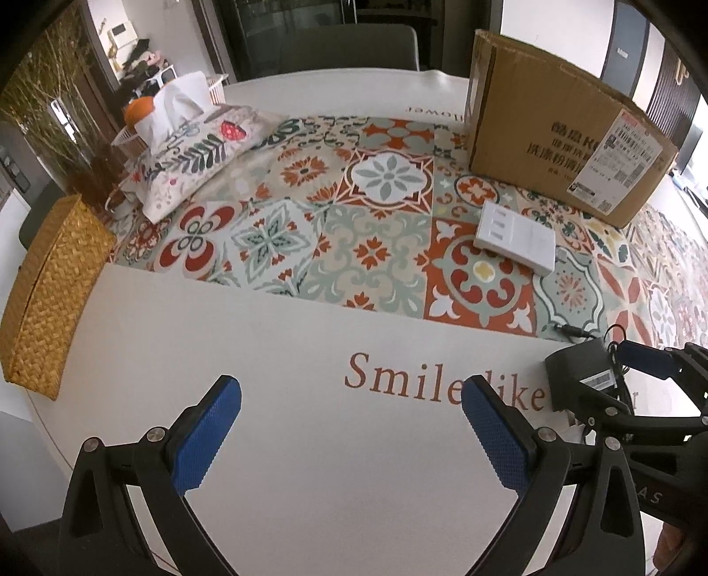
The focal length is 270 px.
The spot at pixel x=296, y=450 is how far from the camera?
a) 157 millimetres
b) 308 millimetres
a
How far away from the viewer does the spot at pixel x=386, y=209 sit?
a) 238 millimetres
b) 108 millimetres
a
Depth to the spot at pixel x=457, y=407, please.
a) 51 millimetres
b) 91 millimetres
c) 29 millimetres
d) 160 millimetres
d
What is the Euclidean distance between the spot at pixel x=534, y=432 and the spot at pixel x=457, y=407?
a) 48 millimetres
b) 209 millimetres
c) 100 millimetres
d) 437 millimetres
c
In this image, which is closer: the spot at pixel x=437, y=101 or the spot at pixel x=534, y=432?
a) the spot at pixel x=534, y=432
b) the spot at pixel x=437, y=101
a
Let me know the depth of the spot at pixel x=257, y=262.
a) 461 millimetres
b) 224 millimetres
b
